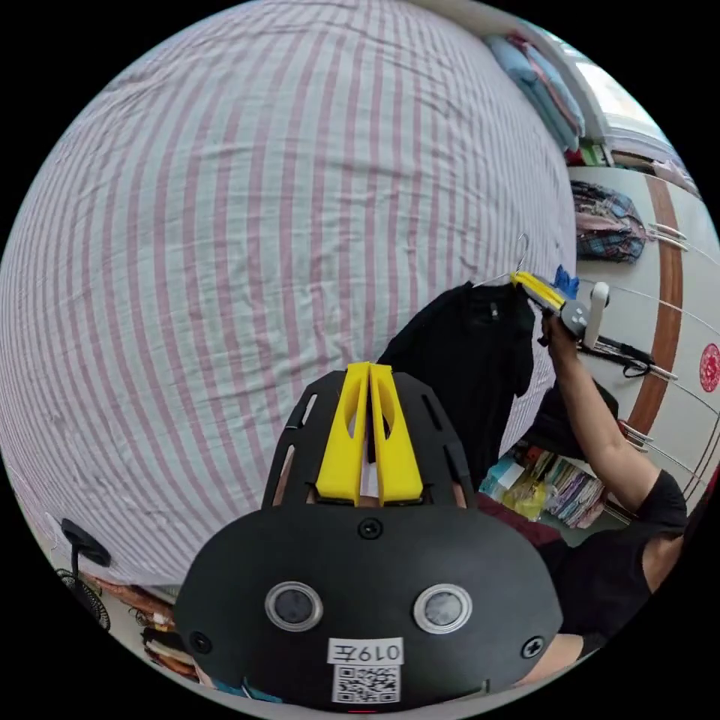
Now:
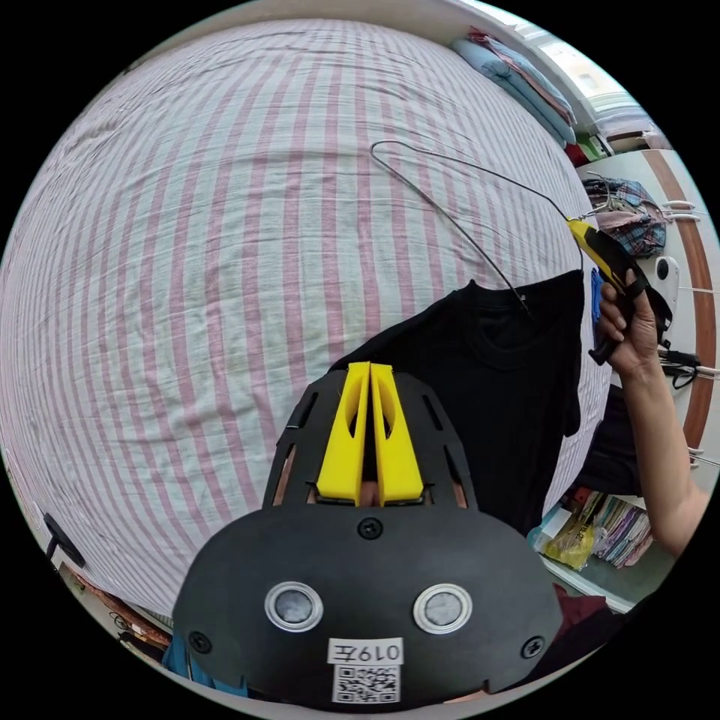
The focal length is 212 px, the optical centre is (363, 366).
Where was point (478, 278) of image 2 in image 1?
[472, 278]
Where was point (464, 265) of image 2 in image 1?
[465, 269]
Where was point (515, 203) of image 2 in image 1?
[506, 219]
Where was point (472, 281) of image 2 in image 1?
[469, 281]
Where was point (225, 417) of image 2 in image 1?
[319, 364]
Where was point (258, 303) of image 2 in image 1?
[349, 287]
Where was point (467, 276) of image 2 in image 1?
[465, 278]
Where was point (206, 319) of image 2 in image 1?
[311, 295]
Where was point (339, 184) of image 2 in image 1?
[399, 204]
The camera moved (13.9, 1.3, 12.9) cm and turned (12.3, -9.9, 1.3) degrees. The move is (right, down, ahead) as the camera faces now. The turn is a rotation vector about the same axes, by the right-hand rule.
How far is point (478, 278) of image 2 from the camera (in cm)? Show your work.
Match in image 1: (472, 278)
Lens distortion: too large to triangulate
Depth ≈ 26.3 cm
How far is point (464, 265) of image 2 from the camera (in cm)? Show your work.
Match in image 1: (465, 269)
Lens distortion: too large to triangulate
Depth ≈ 25.3 cm
